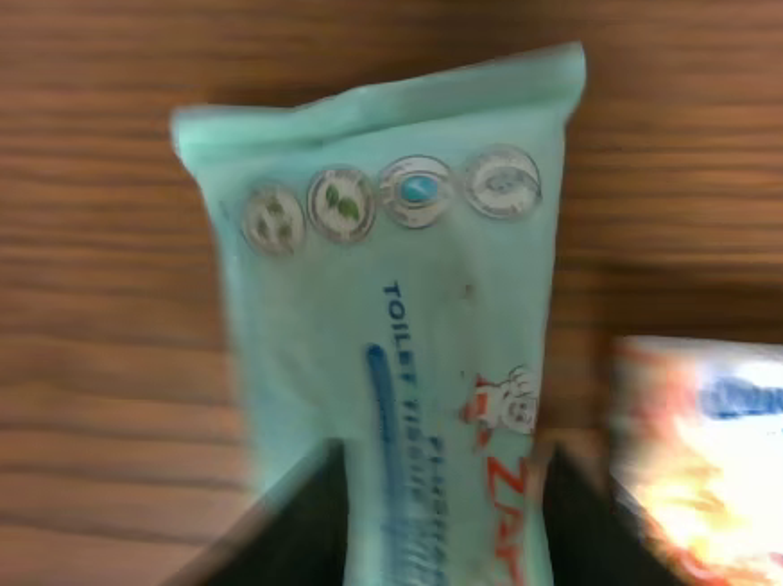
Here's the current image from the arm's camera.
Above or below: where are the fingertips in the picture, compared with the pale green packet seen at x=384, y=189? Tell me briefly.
The fingertips appear below the pale green packet seen at x=384, y=189 in the picture.
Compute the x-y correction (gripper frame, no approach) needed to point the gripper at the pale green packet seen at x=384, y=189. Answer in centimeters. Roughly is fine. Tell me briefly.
Move the gripper 1 centimeter left and 4 centimeters up.
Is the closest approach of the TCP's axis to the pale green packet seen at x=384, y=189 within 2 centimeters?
No
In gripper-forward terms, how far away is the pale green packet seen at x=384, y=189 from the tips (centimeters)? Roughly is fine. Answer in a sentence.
To be level with the pale green packet seen at x=384, y=189, the gripper must still advance 3 centimeters.
